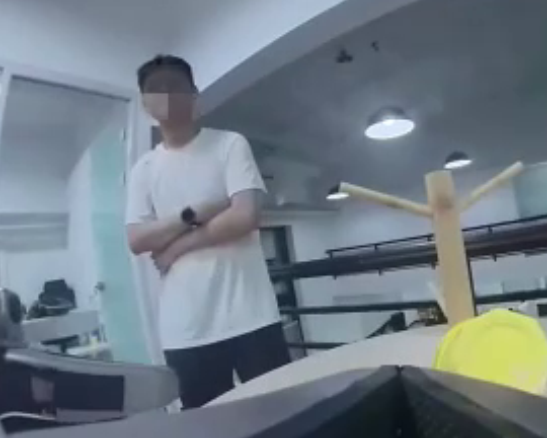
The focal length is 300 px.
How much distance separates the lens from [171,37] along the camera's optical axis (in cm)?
248.8

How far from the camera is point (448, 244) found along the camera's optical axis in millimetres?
190

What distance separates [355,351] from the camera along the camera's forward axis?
0.758 metres

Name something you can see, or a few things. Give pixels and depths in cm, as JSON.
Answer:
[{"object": "yellow cup", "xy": [495, 351], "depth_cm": 10.6}]

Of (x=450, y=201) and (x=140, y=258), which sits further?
(x=140, y=258)

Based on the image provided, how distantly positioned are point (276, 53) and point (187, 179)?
96.9cm

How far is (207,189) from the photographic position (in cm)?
109.9

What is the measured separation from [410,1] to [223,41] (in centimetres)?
118.0

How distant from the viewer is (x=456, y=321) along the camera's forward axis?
7.23 inches

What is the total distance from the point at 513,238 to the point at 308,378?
764mm

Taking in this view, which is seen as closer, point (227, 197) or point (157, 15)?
point (227, 197)

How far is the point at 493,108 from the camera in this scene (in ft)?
14.230

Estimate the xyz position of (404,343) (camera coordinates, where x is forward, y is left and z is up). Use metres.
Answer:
(0.720, -0.319, -0.334)

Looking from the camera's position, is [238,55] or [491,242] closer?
[491,242]

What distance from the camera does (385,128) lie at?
2.814 m

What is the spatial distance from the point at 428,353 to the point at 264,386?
38.6 centimetres

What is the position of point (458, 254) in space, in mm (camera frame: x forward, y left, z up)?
(187, -127, -26)

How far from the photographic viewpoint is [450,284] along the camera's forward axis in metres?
0.187
